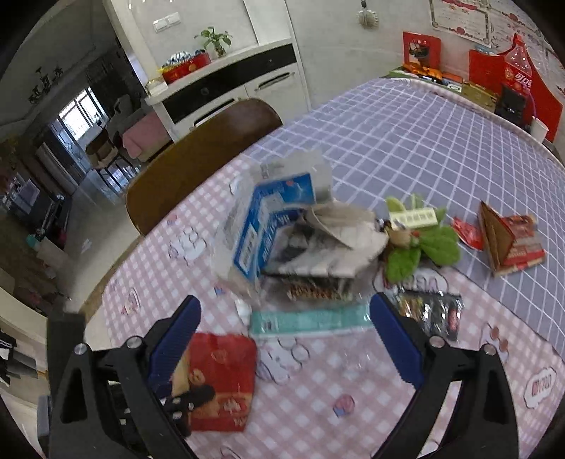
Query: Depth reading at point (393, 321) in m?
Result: Depth: 0.088 m.
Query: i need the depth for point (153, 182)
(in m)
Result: Roughly 0.405 m.
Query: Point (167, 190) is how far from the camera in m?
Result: 0.424 m.
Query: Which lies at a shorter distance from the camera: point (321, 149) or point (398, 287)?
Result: Should be point (398, 287).
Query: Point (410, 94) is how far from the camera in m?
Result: 0.476 m, roughly.
